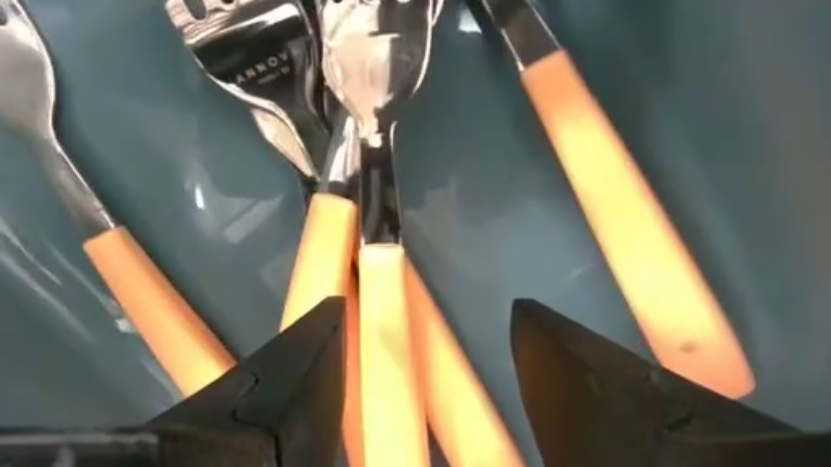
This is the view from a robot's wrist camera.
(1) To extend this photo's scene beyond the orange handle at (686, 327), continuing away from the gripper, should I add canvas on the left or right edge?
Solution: right
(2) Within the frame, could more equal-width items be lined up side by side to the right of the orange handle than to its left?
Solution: no
